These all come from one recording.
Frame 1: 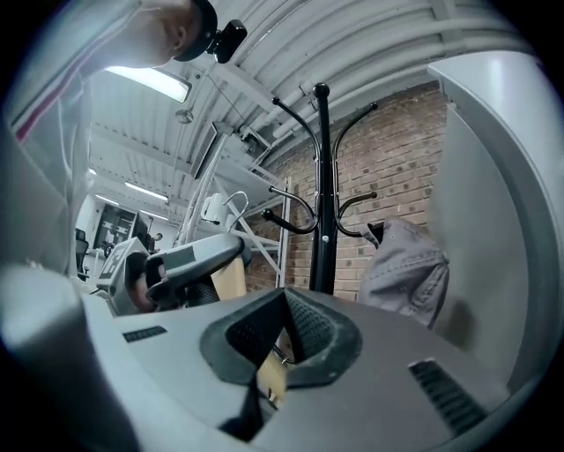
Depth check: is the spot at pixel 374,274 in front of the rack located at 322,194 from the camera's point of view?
Yes.

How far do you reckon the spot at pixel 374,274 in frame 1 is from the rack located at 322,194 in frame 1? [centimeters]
Roughly 17.5 cm.

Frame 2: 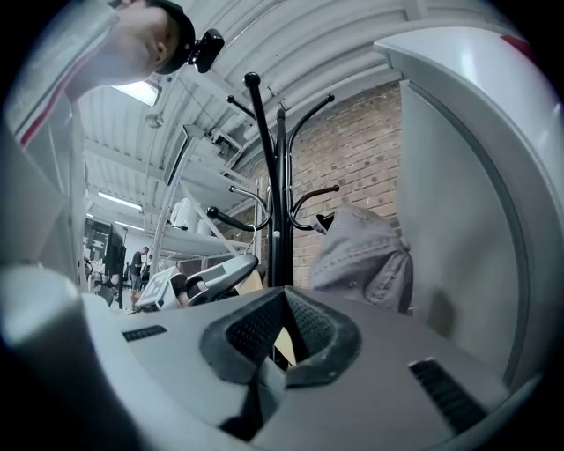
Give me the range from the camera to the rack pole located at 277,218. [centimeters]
Roughly 25.1 cm.

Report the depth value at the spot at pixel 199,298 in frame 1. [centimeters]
Roughly 12.6 cm.

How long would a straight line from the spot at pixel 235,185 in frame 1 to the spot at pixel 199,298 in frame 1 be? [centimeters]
Roughly 102.0 cm.

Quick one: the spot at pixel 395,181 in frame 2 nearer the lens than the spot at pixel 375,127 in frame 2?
Yes.

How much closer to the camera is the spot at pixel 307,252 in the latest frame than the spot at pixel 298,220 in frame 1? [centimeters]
26.7 cm.

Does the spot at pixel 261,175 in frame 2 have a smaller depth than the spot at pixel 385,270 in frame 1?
No.

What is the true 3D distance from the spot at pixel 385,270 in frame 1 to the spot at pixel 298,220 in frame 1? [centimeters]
Roughly 88.8 cm.

